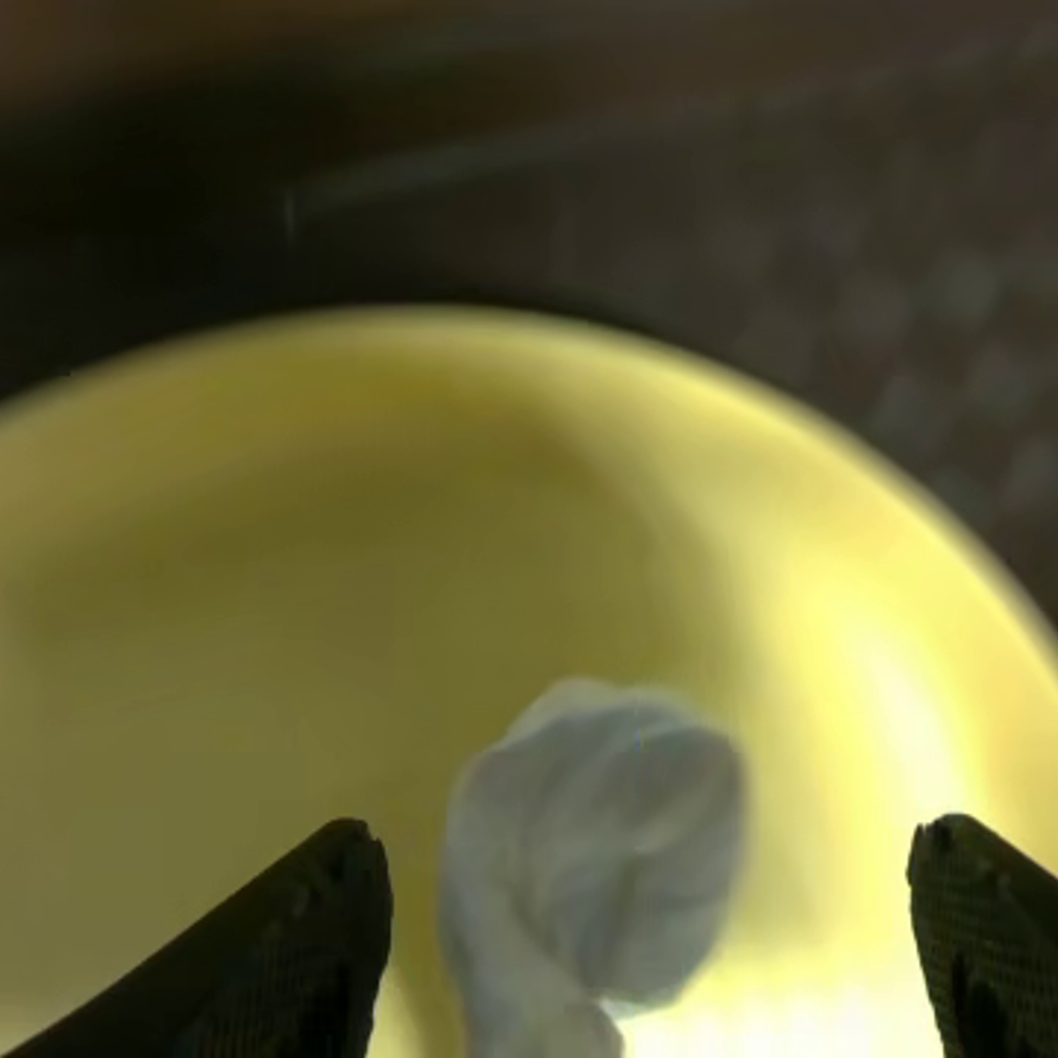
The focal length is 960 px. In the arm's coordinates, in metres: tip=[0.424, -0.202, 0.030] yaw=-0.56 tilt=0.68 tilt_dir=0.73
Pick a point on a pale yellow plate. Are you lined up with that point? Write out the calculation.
Pale yellow plate: at (160, 633)
Spot straight below the gripper: (588, 834)
Error right in the image ≈ -0.055 m
Error up in the image ≈ 0.025 m
Image right, in the arm's axes = (cos(yaw), sin(yaw)) = (cos(-0.56), sin(-0.56)) = (0.847, -0.531)
Image up, in the arm's axes = (-sin(yaw), cos(yaw)) = (0.531, 0.847)
Move = error right × image right + error up × image up = -0.055 × (0.847, -0.531) + 0.025 × (0.531, 0.847) = (-0.033, 0.050) m
Goal = tip + move = (0.424, -0.202) + (-0.033, 0.050) = (0.391, -0.152) m
Distance to move = √((-0.033)² + 0.050²) = 0.060 m
Lined up (within 0.02 m)? 0.060 ≥ 0.02, so no
